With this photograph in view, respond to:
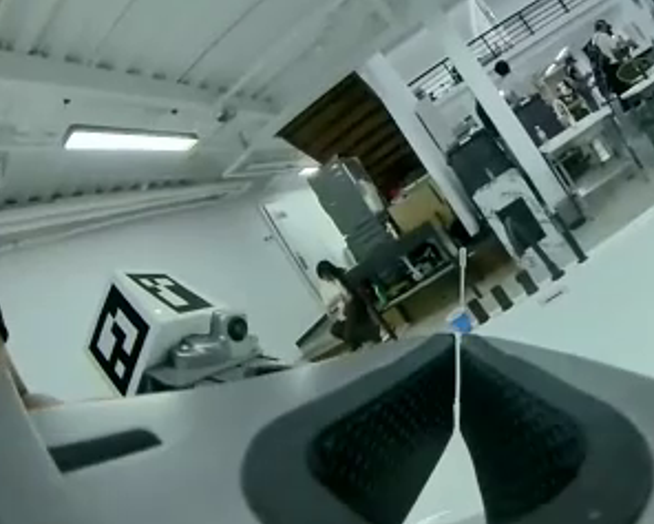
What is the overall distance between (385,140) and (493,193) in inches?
77.57

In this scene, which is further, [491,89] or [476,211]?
[476,211]

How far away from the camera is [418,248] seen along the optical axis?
329.7 cm

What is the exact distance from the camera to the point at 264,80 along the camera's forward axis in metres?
3.14

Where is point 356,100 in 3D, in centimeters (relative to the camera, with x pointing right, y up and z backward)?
(27.1, 192.6, -378.6)

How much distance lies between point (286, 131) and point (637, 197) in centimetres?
404.0

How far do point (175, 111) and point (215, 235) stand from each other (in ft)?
5.71

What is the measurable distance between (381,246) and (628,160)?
2.58 m

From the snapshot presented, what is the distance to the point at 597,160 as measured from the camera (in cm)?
240.6

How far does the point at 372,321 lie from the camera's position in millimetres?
3563

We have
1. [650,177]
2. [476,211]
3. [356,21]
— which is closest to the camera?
[650,177]

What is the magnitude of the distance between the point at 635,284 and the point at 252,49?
3060 millimetres

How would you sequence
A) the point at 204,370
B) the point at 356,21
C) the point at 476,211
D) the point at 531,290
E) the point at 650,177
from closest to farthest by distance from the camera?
the point at 204,370
the point at 531,290
the point at 650,177
the point at 356,21
the point at 476,211

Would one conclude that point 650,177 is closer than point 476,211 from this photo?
Yes

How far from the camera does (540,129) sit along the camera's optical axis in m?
2.54

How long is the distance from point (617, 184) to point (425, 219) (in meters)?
2.02

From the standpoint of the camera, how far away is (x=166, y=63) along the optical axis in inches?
89.28

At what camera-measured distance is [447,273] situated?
3102mm

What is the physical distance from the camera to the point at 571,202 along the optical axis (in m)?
2.44

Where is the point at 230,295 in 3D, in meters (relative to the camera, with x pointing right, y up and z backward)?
(-1.118, -0.397, -4.200)

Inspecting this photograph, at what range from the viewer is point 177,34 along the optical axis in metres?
2.04

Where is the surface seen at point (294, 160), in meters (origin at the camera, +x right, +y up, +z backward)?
(-0.483, 1.359, -4.616)

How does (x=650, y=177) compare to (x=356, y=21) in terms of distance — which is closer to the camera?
(x=650, y=177)
